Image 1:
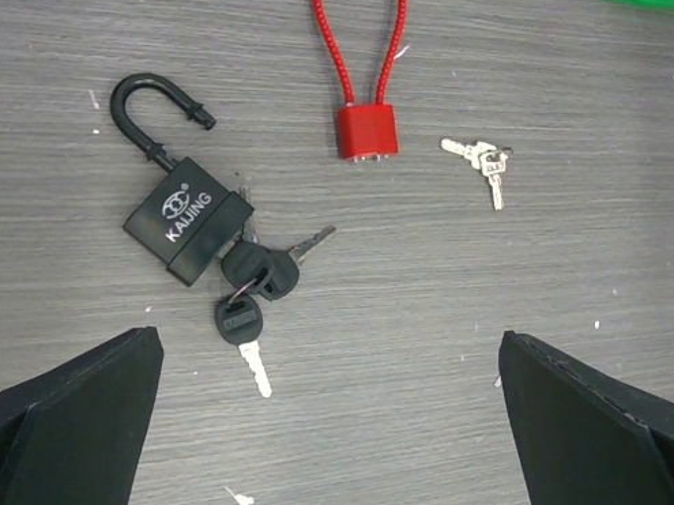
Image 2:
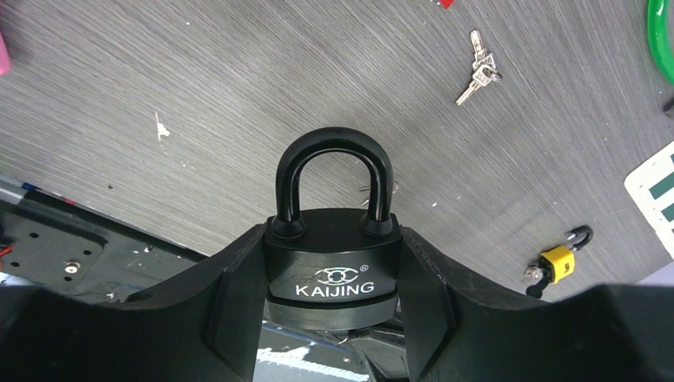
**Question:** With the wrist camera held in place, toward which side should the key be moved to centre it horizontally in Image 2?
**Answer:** Left.

